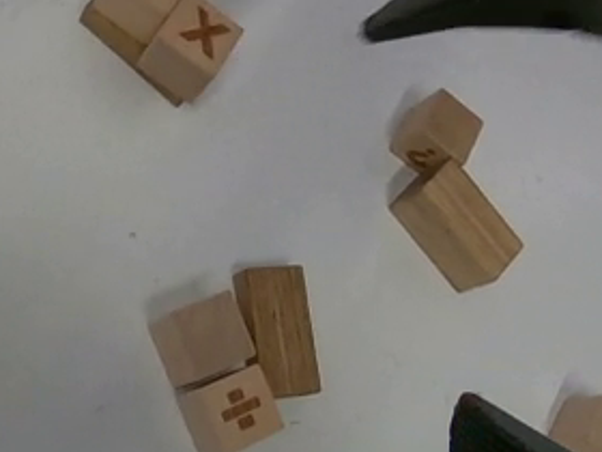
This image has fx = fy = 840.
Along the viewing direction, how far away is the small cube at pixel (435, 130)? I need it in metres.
0.433 metres
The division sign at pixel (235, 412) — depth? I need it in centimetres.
34.1 centimetres
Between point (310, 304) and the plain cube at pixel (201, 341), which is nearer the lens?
the plain cube at pixel (201, 341)
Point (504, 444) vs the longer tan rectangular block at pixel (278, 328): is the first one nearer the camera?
yes
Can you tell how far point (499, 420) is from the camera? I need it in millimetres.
128 millimetres
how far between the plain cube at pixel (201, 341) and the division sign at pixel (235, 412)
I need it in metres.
0.033 metres
